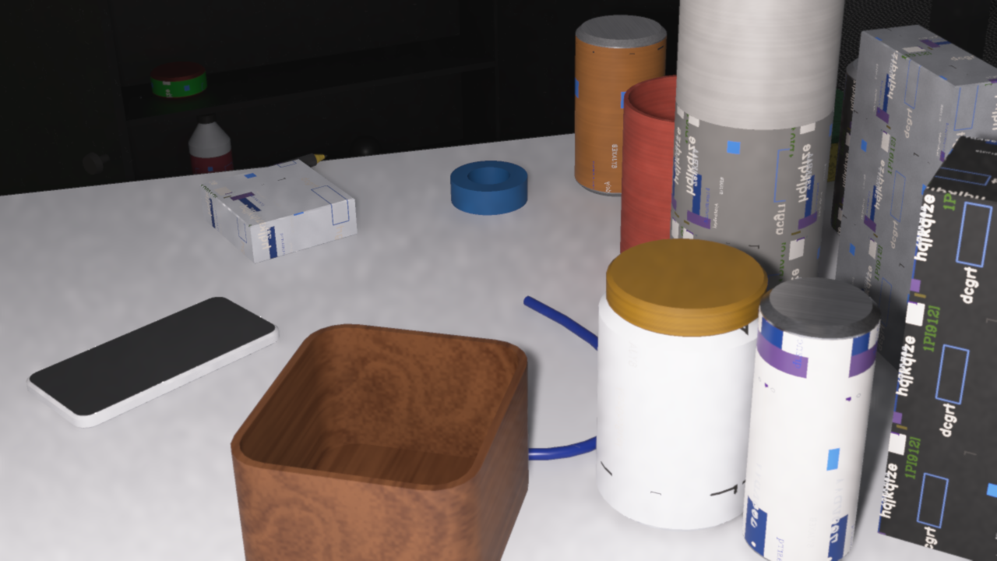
Operator: Okay, the can at x=808, y=418 versus the phone at x=150, y=361: which one's closer to the camera? Reply in plain English.
Robot: When the can at x=808, y=418 and the phone at x=150, y=361 are compared by distance to the camera, the closer is the can.
Operator: What is the direct line distance between the can at x=808, y=418 and the jar at x=677, y=382 (m)? No need to be exact. Reply in plain English.
Robot: The can at x=808, y=418 and the jar at x=677, y=382 are 0.06 m apart.
Operator: Let me check the distance from the phone at x=150, y=361 to pixel x=804, y=329. [m] No need to be exact. Reply in plain English.
Robot: Taking depth into account, the phone at x=150, y=361 and pixel x=804, y=329 are 0.41 m apart.
Operator: What's the depth of the jar at x=677, y=382 in this frame (m)? No need to be exact. Reply in plain English.
Robot: The picture puts the jar at x=677, y=382 at a depth of 0.65 m.
Operator: So how far away from us is pixel x=752, y=252 in this picture (m)? No need to be exact. Reply in plain English.
Robot: In this image, the depth of pixel x=752, y=252 is roughly 0.78 m.
Operator: What distance is pixel x=715, y=58 from the camera at (m)? No need to be exact. Reply in plain English.
Robot: The range from the camera to pixel x=715, y=58 is 0.74 m.
Operator: Does pixel x=258, y=165 or pixel x=804, y=329 sit farther from the camera? Reply in plain English.
Robot: Comparing how far pixel x=258, y=165 and pixel x=804, y=329 are from the camera, the farther is pixel x=258, y=165.
